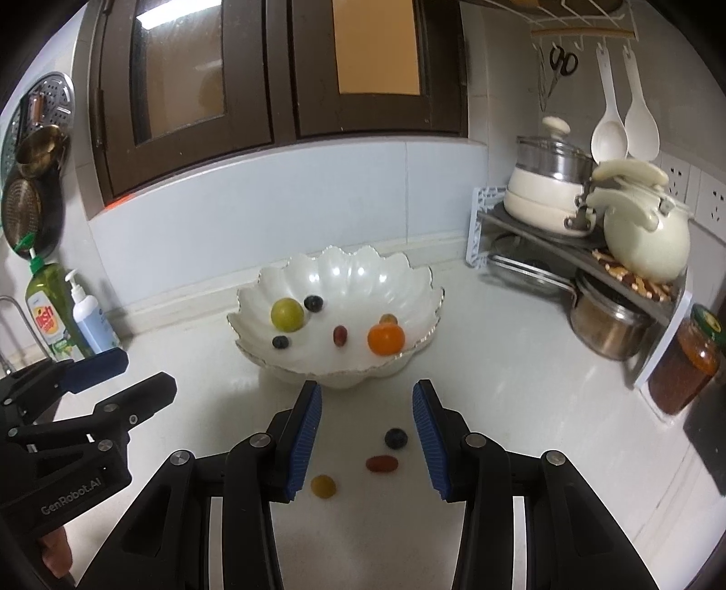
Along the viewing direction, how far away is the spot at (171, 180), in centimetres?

33.8

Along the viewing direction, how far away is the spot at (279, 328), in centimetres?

38.5

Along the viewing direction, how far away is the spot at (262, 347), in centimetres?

34.2

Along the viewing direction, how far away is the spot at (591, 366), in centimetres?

30.6

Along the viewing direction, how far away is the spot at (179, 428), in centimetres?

26.8

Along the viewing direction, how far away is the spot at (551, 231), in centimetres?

34.6

